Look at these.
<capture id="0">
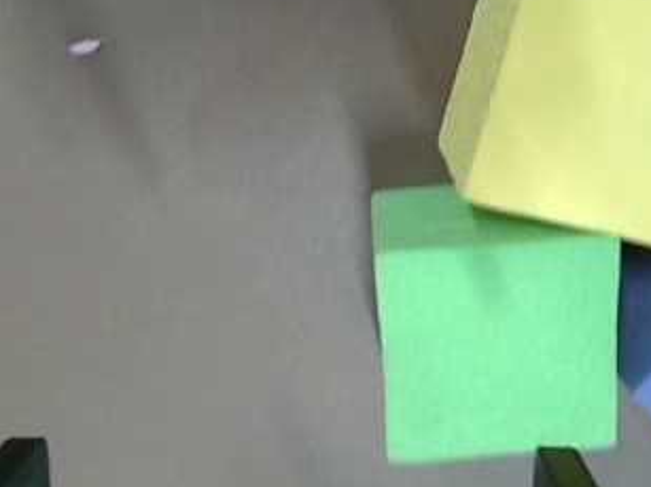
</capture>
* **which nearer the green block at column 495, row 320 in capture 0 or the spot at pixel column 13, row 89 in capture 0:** green block at column 495, row 320 in capture 0
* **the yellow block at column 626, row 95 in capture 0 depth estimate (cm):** 18.9
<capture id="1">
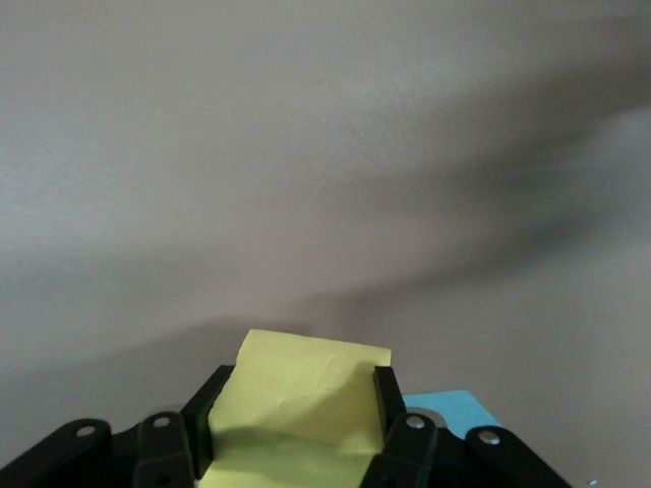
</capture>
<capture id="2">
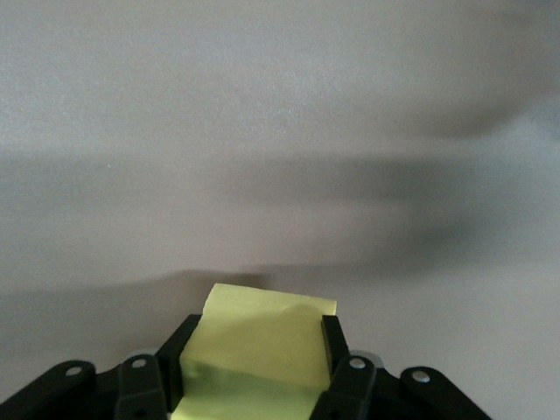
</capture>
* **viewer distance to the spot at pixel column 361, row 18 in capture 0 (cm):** 24.0
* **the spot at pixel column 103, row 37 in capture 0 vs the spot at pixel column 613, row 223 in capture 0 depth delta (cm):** 4.6
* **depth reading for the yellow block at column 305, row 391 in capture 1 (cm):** 13.2
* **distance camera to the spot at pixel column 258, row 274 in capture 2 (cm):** 22.3
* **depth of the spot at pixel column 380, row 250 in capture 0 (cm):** 20.7
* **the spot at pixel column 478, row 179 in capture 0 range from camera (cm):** 19.7
